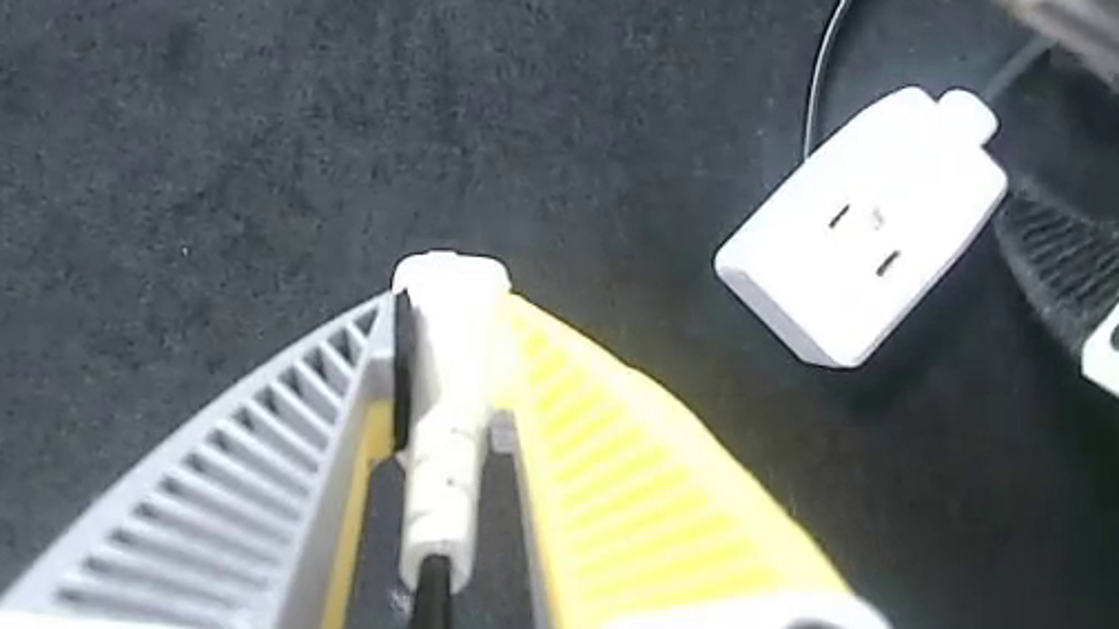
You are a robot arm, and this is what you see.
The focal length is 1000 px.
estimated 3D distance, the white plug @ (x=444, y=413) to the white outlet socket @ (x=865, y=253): 9.6 cm
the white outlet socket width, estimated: 3.1 cm
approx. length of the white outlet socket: 6.1 cm
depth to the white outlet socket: 18.4 cm
